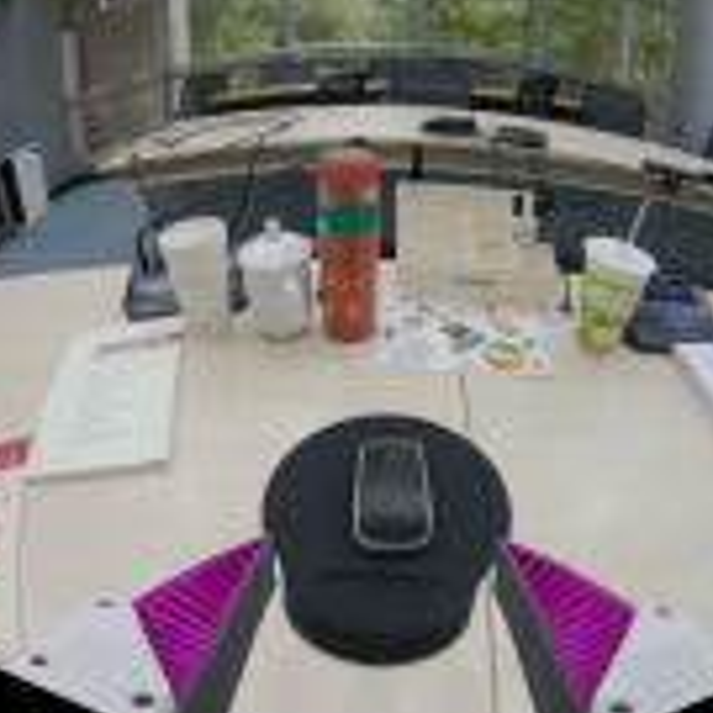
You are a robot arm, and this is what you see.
**Question:** How far off is the spot at (x=155, y=456) from whoever took this picture? Use cm.
**Answer:** Somewhere near 40.9 cm.

**Question:** Tell me the distance from the camera to the spot at (x=594, y=282). Use cm.
**Answer:** It's about 47.4 cm away.

**Question:** Which of the spot at (x=182, y=76) and the spot at (x=557, y=319) is at the greater distance from the camera?
**Answer:** That would be the spot at (x=182, y=76).

